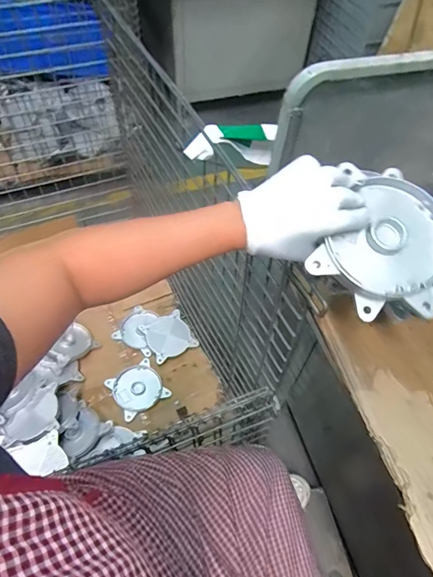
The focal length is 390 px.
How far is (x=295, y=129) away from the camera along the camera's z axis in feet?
1.827

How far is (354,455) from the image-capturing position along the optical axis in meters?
0.974

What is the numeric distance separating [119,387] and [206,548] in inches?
27.71

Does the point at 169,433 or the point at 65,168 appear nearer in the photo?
the point at 169,433

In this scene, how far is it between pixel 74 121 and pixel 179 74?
31.23 inches

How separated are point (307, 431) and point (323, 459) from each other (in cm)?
7.8

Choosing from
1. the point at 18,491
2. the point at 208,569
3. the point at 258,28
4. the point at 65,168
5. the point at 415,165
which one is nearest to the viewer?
the point at 18,491

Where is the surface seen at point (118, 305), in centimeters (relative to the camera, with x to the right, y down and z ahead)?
(-32.5, 5.5, 130.3)

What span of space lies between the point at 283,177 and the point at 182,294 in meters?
0.855

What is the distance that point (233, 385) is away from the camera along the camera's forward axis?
1.104m

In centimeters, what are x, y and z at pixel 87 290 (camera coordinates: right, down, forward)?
(-12.6, 0.2, 38.3)

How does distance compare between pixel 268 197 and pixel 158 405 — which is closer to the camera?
pixel 268 197

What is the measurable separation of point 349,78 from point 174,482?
58.8 cm

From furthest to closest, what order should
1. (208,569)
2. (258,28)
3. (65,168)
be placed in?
(258,28)
(65,168)
(208,569)

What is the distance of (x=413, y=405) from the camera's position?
47.5 cm

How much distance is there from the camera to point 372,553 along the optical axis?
35.31 inches

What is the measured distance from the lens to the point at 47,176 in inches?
55.46

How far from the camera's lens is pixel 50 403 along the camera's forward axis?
3.337 feet

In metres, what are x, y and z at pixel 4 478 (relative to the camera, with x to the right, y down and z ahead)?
(-0.110, 0.098, 0.203)

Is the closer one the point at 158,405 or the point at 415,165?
the point at 415,165

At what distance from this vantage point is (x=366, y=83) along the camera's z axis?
0.551m

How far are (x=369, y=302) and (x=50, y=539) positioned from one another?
14.35 inches

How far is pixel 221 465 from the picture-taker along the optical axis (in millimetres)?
578
